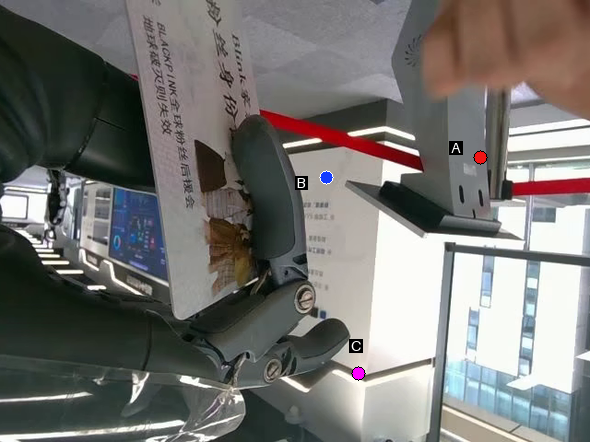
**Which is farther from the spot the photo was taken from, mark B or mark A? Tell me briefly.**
Mark B.

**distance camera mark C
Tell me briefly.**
I'd say 10 feet.

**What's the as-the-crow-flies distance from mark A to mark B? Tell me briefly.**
roughly 8 feet

